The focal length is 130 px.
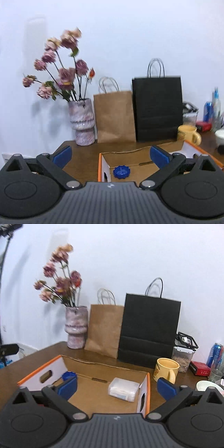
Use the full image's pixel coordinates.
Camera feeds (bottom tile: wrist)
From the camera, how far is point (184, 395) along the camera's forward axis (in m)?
0.07

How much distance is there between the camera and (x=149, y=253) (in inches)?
21.96

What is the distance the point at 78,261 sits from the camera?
0.71 metres

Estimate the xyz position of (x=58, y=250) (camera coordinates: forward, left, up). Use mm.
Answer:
(398, 215, 346)

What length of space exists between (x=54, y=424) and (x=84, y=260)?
84.6 centimetres

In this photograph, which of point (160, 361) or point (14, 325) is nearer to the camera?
point (160, 361)

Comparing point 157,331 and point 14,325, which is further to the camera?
point 14,325

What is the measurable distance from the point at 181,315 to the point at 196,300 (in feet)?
0.38

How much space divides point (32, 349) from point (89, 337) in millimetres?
715

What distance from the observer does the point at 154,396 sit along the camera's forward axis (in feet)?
1.22

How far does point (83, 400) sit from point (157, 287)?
1.945ft

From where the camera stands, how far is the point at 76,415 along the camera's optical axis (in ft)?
0.17

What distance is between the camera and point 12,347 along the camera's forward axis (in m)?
0.16

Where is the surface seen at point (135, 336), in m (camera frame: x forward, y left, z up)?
(0.572, -0.108, -0.002)

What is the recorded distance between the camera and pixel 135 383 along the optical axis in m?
0.37

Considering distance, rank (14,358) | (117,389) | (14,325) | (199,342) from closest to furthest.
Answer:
(117,389), (199,342), (14,325), (14,358)

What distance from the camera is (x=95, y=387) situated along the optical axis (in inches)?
15.67
